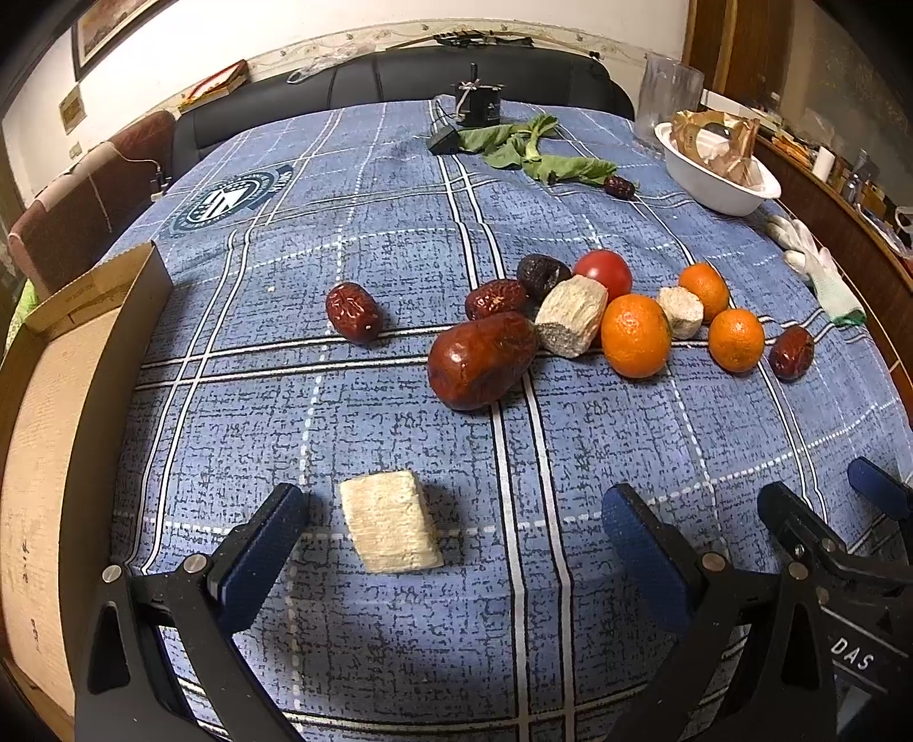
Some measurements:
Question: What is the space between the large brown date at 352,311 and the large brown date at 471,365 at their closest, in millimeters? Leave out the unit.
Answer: 33

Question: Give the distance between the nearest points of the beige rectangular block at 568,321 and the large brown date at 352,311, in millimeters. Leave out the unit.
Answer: 64

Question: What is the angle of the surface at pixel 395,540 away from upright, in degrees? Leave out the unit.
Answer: 69

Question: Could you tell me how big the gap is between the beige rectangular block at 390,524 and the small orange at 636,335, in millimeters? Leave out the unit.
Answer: 88

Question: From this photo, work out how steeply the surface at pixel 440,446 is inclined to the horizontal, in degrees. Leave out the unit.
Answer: 0

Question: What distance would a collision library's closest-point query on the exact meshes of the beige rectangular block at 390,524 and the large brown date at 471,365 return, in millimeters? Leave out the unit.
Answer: 33

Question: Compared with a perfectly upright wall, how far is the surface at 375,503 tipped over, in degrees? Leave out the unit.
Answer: 85

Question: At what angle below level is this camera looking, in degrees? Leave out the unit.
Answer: 54

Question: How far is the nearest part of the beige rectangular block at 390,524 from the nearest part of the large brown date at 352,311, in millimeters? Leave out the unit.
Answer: 69

